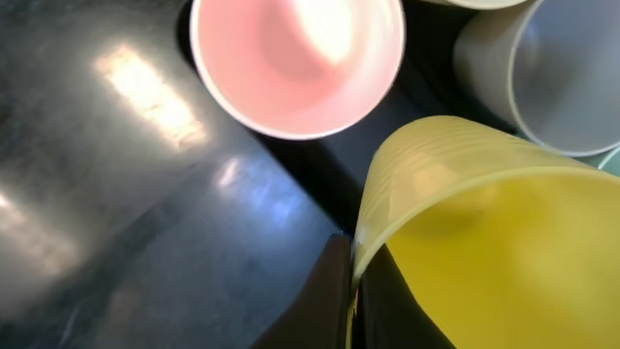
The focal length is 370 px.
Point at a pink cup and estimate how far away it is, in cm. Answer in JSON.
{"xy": [298, 35], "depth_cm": 21.4}
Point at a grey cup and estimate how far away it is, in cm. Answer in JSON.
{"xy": [581, 53], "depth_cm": 18.3}
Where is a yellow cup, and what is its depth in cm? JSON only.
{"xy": [514, 246], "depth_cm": 13.3}
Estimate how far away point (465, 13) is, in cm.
22.1
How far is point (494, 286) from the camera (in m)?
0.131
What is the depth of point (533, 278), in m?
0.122
